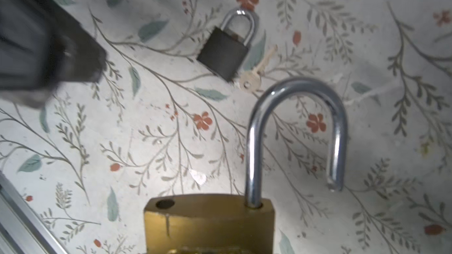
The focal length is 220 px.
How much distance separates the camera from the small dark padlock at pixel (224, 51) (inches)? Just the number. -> 6.7
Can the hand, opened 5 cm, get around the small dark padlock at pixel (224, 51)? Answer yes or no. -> yes
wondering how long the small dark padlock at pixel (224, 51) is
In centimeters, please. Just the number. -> 5.6
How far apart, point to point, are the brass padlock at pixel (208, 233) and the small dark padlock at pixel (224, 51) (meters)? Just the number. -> 0.133
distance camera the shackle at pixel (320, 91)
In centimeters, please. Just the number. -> 7.5
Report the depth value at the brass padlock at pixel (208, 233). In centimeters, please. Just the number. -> 7.4
